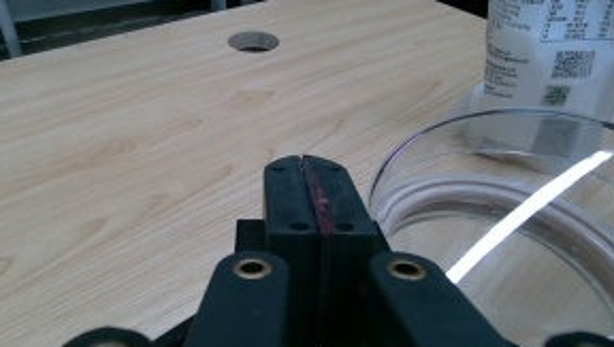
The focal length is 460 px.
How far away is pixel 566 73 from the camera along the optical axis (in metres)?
0.272

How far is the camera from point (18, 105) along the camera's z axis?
32.4 centimetres

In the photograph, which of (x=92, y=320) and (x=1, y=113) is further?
(x=1, y=113)

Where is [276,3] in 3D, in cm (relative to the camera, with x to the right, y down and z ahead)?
(-3.6, -19.5, 52.4)

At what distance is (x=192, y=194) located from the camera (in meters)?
0.269

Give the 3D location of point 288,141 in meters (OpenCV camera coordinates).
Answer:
(-0.013, -0.022, 0.320)

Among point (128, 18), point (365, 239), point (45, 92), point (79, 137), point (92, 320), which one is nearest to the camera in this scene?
point (365, 239)

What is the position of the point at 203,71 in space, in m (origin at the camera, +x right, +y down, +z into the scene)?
(-0.089, -0.088, 0.388)

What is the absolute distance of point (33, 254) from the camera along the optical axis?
0.223 metres

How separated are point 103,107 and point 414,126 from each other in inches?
9.14

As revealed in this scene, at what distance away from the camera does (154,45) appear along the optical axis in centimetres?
41.8

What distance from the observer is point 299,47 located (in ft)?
1.431

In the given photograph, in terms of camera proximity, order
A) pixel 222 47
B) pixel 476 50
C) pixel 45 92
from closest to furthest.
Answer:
pixel 45 92 < pixel 222 47 < pixel 476 50

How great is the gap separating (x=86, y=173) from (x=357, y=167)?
172 mm

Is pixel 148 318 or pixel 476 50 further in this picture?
pixel 476 50

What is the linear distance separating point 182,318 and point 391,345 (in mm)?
162

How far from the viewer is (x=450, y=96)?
1.268 feet

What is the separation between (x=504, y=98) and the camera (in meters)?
0.286

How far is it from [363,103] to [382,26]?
0.164 metres

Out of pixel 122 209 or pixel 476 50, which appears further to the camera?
pixel 476 50

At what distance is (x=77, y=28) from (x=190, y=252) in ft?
5.154

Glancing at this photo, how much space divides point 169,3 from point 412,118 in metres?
1.539

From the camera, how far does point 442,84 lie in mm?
403
